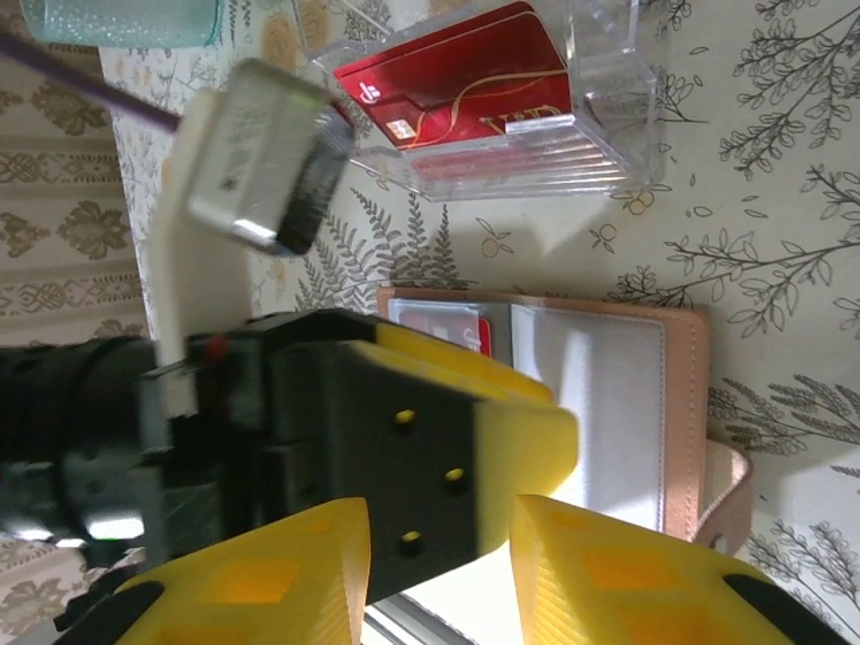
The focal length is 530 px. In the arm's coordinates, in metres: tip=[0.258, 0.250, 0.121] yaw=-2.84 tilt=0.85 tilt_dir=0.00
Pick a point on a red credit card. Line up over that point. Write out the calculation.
Red credit card: at (454, 88)
Where the gripper would land: (678, 387)
Error right in the picture ≈ -0.062 m
Error up in the picture ≈ 0.091 m
Picture right, in the arm's axes = (cos(yaw), sin(yaw)) = (cos(-2.84), sin(-2.84)) = (-0.955, -0.297)
Picture up, in the arm's axes = (-sin(yaw), cos(yaw)) = (0.297, -0.955)
Move = error right × picture right + error up × picture up = -0.062 × (-0.955, -0.297) + 0.091 × (0.297, -0.955) = (0.086, -0.068) m
Goal = tip + move = (0.258, 0.250) + (0.086, -0.068) = (0.344, 0.182) m
Distance to move = √(0.086² + (-0.068)²) = 0.110 m
Already lined up (within 0.02 m)? 0.110 ≥ 0.02, so no
